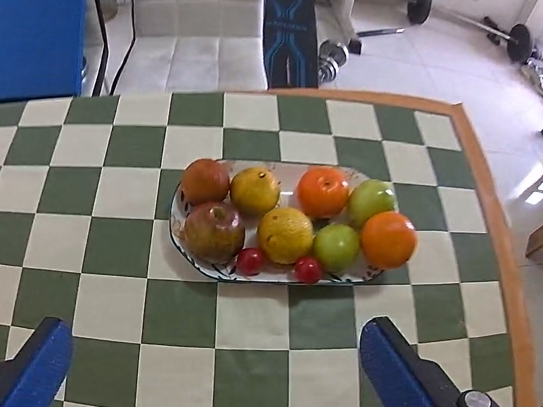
**Question:** I'm curious how wide the yellow lemon at pixel (286,229) is. [mm] Number only.
**Answer:** 59

**Question:** Guess how far the plate is from the lens. [mm] Number only.
**Answer:** 476

**Question:** Depth to the green apple at pixel (373,197), please. [mm] Number only.
**Answer:** 417

